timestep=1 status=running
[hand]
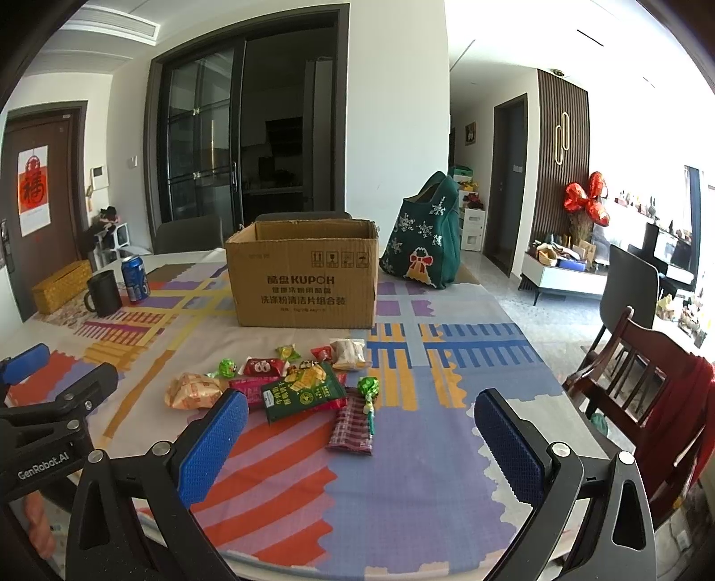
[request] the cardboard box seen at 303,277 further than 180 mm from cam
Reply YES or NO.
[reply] YES
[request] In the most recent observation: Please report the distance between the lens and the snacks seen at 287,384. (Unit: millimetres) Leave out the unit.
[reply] 282
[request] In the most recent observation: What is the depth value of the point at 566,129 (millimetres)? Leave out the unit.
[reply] 1615
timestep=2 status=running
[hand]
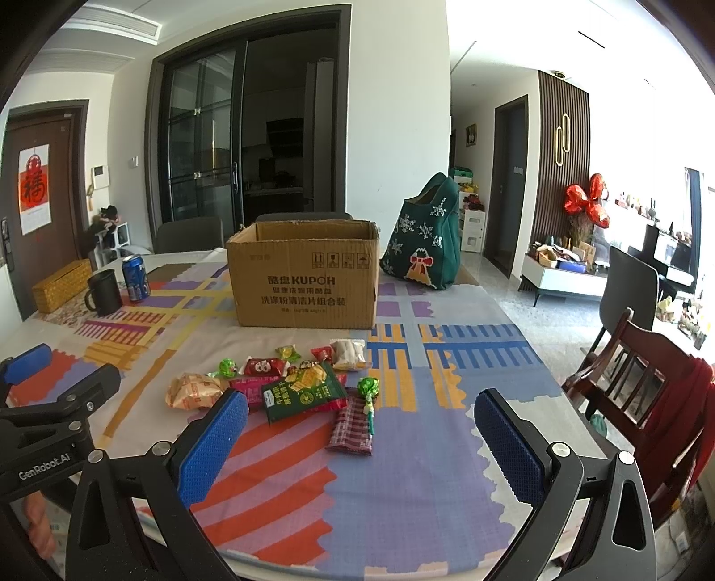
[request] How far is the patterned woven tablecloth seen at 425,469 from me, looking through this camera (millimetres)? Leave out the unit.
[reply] 226
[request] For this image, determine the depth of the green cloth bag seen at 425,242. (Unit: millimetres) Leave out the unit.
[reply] 558
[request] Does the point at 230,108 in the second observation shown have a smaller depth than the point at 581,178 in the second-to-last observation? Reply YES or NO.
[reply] YES
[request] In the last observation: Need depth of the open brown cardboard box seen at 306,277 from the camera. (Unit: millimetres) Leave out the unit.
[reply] 398
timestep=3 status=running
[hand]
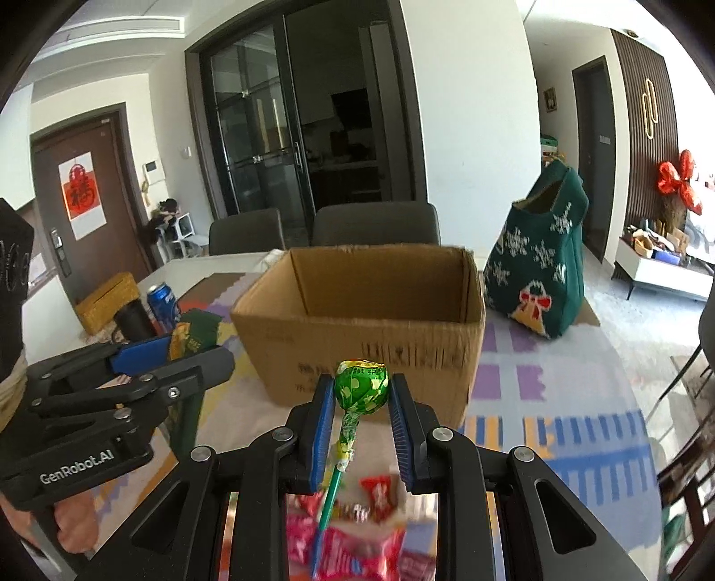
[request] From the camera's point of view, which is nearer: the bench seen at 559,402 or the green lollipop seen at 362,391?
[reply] green lollipop
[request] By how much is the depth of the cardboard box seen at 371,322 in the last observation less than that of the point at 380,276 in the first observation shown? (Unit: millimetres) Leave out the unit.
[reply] 444
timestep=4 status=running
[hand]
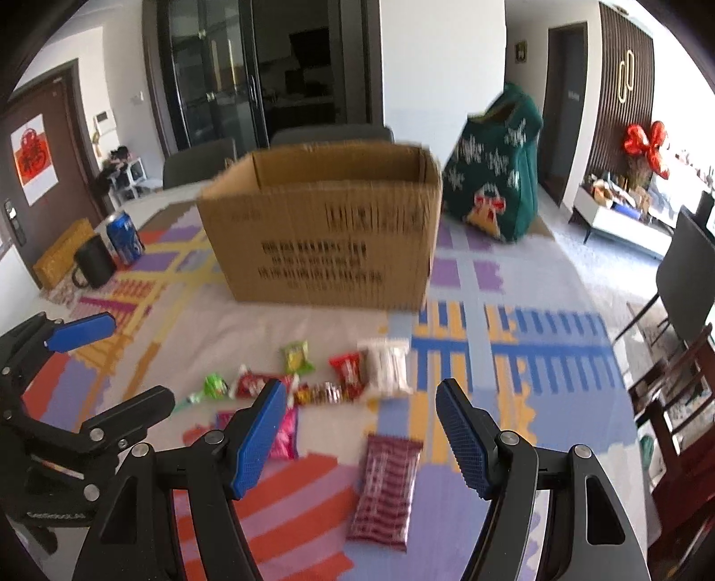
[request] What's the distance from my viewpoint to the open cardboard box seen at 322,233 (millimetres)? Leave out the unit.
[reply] 237
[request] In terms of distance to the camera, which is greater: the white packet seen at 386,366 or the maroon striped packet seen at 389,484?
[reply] white packet
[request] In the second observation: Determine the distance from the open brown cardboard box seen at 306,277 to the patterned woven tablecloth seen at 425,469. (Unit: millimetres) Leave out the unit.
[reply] 299
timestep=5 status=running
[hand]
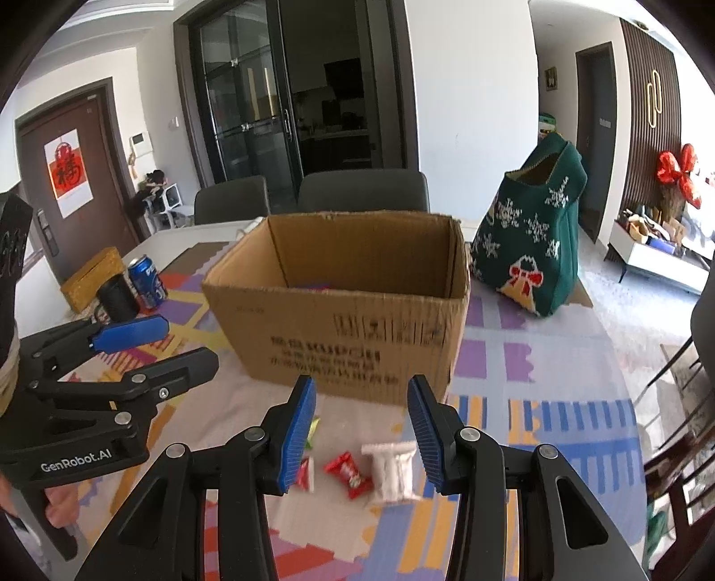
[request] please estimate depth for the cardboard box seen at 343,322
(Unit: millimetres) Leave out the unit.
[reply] 204
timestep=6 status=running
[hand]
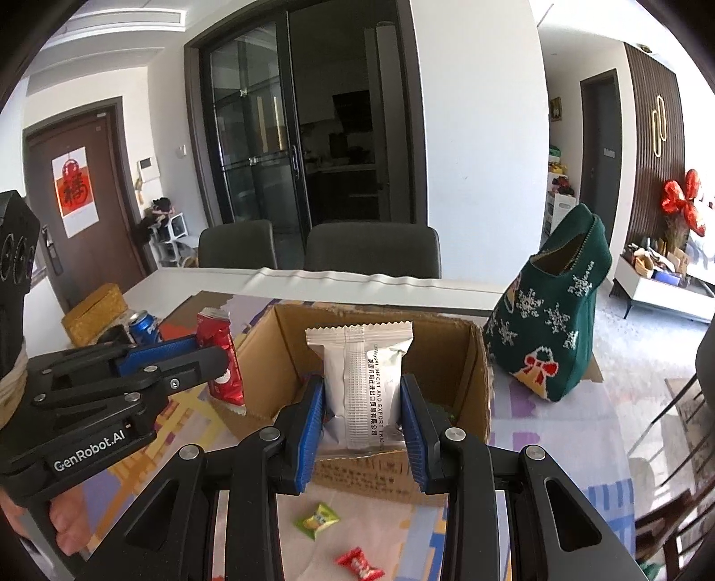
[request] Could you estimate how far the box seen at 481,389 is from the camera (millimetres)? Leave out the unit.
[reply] 206
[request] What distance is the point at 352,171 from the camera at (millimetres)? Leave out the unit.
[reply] 3104
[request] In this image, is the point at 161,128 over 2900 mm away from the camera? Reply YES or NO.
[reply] NO
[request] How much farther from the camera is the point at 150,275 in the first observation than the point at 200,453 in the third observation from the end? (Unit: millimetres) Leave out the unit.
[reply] 625
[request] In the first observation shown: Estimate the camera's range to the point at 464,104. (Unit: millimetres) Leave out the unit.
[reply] 3219
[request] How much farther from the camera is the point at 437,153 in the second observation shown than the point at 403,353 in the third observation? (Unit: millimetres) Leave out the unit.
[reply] 1168
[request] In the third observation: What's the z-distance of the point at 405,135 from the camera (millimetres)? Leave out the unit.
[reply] 1262
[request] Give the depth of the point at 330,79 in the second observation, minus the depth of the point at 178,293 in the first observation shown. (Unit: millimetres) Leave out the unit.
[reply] 711
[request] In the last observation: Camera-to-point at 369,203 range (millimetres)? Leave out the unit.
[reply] 3249
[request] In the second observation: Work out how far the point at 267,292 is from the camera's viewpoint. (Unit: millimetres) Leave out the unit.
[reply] 409
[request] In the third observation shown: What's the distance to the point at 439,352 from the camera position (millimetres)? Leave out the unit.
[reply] 202
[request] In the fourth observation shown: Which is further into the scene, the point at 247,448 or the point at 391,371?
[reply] point at 391,371
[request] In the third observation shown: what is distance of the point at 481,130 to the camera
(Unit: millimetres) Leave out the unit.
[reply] 1024
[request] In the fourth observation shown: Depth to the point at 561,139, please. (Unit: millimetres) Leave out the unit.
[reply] 2042
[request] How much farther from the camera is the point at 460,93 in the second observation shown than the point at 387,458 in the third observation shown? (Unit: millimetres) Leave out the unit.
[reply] 2572
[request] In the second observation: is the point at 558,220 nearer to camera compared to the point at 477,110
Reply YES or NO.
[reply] YES
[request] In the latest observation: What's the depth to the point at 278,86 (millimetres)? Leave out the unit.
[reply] 1184
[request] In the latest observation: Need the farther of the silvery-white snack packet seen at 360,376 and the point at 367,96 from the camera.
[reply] point at 367,96
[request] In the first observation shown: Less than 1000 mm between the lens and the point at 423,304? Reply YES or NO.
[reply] YES
